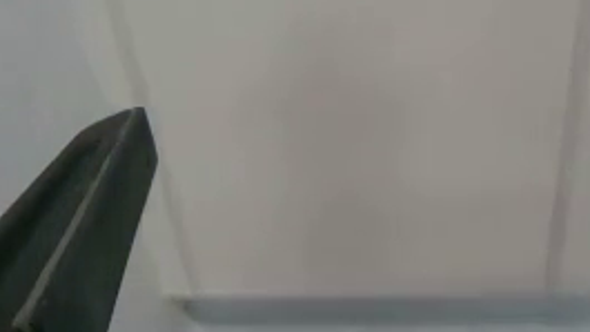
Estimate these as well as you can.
Which one's further back, pixel (350, 288) or pixel (183, 112)?
a: pixel (183, 112)
b: pixel (350, 288)
Answer: b
I want to know how far pixel (254, 148) is from pixel (475, 295).
a: 0.307 metres
b: 0.514 metres
c: 0.184 metres
Answer: a
Is it pixel (475, 295) or pixel (185, 128) that's farther from the camera?
a: pixel (475, 295)
b: pixel (185, 128)
Answer: a
How far away from the viewer does pixel (270, 52) sit?
a: 0.622 metres
b: 2.865 metres
c: 1.335 metres
Answer: a
